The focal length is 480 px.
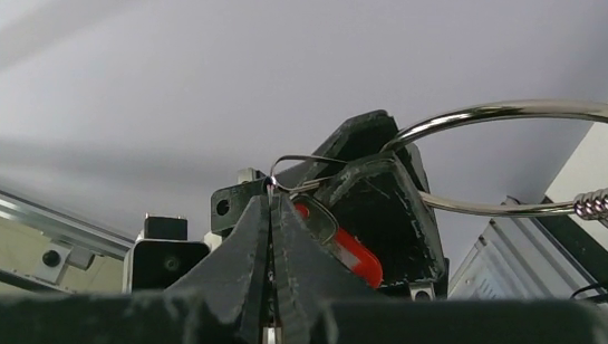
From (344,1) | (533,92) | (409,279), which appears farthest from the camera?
(533,92)

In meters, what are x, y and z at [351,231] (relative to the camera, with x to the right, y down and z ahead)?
(0.016, 0.021, 0.171)

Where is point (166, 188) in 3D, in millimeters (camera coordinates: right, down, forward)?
(-197, 23, 683)

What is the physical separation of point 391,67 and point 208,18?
23.6 centimetres

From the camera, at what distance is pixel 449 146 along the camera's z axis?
65.9 cm

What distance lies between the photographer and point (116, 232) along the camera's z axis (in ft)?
2.35

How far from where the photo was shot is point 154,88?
615 mm

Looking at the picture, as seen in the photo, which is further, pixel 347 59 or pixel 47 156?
pixel 47 156

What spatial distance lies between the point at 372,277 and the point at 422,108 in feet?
1.57

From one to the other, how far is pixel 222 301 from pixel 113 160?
0.64 meters

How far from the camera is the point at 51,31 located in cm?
57.8

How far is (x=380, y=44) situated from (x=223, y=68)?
19.9 centimetres

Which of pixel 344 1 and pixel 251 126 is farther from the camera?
pixel 251 126

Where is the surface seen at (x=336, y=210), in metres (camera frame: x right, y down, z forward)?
(0.010, 0.012, 0.161)

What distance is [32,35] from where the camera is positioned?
57.9 centimetres

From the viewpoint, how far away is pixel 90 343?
0.03 m

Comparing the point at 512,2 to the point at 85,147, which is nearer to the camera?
the point at 512,2

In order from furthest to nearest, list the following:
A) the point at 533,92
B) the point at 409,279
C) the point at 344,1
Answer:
1. the point at 533,92
2. the point at 344,1
3. the point at 409,279

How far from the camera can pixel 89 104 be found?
0.62 metres

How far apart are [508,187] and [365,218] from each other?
1.926ft

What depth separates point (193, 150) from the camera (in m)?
0.66

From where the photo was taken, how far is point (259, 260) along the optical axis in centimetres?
9.4

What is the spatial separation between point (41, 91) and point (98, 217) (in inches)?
7.92
